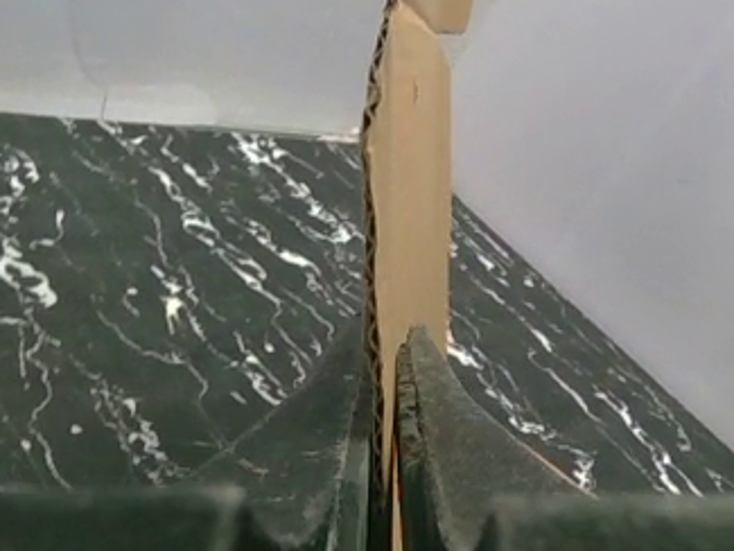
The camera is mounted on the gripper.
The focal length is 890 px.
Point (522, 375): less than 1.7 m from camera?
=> Yep
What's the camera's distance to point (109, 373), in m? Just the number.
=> 0.472
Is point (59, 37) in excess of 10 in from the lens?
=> Yep
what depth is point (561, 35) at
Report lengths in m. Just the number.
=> 0.932
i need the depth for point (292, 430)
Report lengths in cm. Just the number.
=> 9.6
